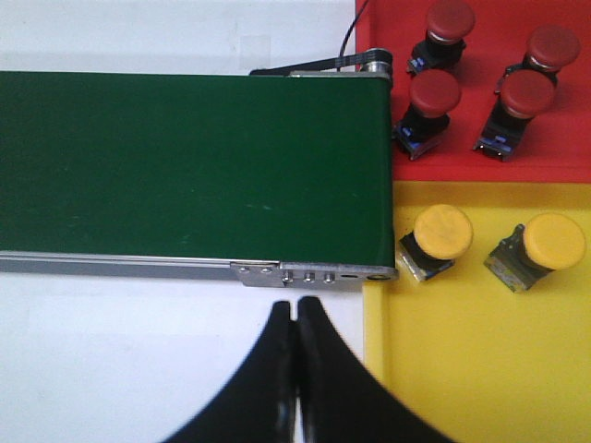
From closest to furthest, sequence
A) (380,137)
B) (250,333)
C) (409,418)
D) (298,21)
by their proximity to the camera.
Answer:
(409,418) → (380,137) → (250,333) → (298,21)

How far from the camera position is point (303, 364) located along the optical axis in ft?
0.289

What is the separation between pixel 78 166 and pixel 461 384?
1.056 feet

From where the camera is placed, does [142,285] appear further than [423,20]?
No

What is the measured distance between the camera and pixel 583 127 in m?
0.405

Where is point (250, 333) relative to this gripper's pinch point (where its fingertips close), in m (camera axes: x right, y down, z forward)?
(-0.036, 0.064, 0.241)

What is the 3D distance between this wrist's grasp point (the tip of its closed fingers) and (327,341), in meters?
0.028

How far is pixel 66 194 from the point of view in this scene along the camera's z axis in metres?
0.327

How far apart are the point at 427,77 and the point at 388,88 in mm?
29

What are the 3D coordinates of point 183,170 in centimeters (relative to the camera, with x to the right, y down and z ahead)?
(-7.9, -2.9, 33.1)

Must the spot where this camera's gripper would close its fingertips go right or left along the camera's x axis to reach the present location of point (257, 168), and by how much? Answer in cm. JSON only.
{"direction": "left", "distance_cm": 2.9}

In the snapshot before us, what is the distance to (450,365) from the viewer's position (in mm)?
340

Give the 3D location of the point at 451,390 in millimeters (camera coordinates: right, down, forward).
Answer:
(115, 131, 334)

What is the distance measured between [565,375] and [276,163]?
0.856 ft

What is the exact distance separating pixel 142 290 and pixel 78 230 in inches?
3.17

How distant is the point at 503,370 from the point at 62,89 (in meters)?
0.396

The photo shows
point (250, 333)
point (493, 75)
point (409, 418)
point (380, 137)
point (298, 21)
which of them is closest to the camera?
point (409, 418)

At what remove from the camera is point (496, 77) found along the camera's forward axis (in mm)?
428

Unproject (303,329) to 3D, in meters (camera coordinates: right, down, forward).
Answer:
(0.002, 0.025, 0.095)

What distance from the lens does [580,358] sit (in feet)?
1.108

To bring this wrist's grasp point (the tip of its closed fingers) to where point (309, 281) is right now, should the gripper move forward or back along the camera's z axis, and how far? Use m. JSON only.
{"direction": "forward", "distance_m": 0.198}

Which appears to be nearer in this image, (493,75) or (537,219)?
(537,219)

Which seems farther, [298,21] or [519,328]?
[298,21]

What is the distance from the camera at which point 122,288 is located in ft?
1.227

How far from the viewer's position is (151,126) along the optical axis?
0.344m

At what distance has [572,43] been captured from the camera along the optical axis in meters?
0.346

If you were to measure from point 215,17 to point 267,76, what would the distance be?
15.6cm
